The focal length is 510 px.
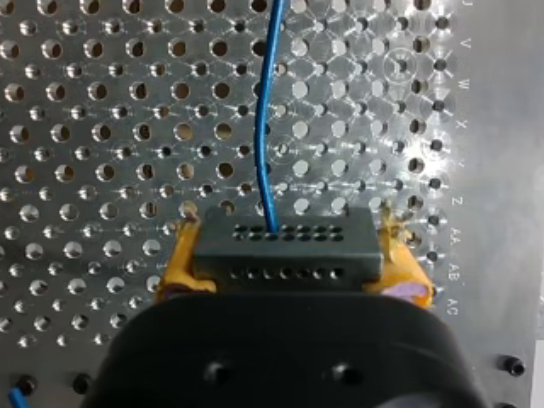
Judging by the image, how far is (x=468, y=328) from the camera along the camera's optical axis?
284 mm

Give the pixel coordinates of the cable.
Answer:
(260, 124)

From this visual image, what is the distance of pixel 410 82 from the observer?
0.849ft

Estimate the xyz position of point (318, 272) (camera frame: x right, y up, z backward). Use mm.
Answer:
(11, -16, -115)

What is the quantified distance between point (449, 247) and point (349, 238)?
0.582 ft

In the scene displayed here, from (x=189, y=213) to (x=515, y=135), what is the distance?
0.578 ft

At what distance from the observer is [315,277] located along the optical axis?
11.5 cm

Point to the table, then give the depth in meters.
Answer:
[38,145], 0.259 meters

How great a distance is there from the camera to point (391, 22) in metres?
0.25

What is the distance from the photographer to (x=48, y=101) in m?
0.26

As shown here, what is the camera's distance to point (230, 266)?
11.6 cm

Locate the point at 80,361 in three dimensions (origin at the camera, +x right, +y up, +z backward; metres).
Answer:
(-0.104, -0.086, -0.281)

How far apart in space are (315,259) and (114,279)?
188mm

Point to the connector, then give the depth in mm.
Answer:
[284, 247], 116 mm

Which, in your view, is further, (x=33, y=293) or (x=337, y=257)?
(x=33, y=293)

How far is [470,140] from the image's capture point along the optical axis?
0.27 m

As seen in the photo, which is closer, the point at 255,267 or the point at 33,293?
the point at 255,267

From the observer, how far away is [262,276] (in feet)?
0.38

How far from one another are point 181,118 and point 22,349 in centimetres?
15.2
